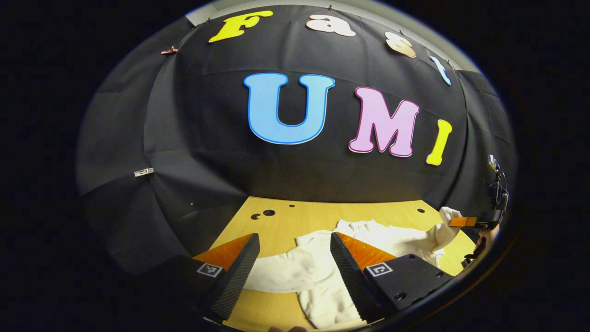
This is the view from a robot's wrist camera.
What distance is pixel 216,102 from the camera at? About 0.475 metres
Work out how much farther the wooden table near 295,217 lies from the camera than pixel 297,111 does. About 0.112 metres
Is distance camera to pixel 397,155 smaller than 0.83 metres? Yes
